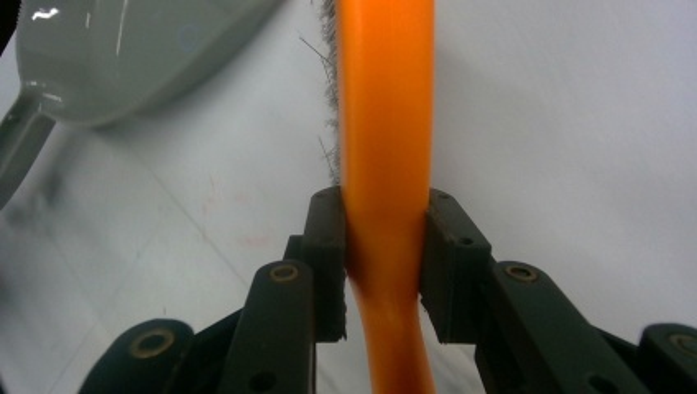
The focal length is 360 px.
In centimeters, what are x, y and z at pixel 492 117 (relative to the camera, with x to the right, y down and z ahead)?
(5.5, -3.1, 13.6)

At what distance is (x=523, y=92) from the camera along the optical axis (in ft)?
0.43

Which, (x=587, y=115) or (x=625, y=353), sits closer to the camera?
(x=625, y=353)

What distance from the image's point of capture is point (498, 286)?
0.223 ft

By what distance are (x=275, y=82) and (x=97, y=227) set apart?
0.497 feet

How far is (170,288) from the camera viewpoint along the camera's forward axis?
0.20 m

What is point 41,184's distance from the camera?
0.823ft

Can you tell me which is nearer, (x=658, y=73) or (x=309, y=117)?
(x=658, y=73)

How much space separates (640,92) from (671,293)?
0.07 m

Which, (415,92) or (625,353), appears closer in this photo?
(625,353)

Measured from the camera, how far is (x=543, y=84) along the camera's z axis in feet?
0.43

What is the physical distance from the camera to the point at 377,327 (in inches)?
3.81

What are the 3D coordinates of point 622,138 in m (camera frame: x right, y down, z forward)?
(0.092, -0.020, 0.118)

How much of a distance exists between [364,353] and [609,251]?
0.320 ft

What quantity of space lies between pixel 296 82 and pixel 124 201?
13.3cm

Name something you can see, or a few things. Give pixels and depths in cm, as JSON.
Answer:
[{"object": "orange handle", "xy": [387, 123], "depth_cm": 8.6}]

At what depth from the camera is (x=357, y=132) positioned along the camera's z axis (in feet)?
0.29

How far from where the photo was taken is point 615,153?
119mm
